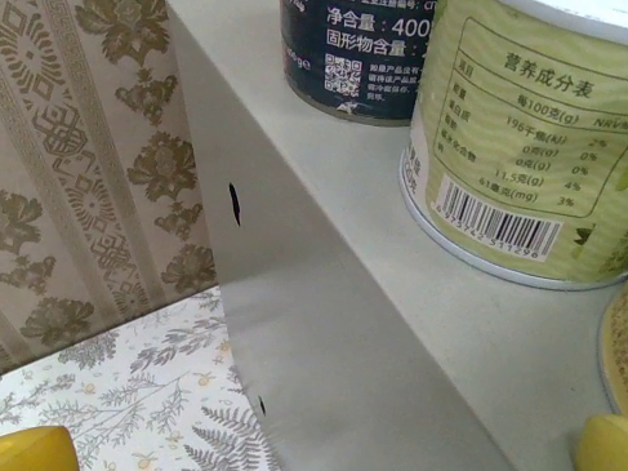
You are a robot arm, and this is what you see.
* **pixel (410, 111) depth value:** 162 mm
* **additional distance pixel (330, 341) beyond pixel (598, 400):** 69 mm
* **depth margin pixel (116, 260) over pixel (386, 29):** 344 mm
* **range to pixel (289, 29):** 165 mm
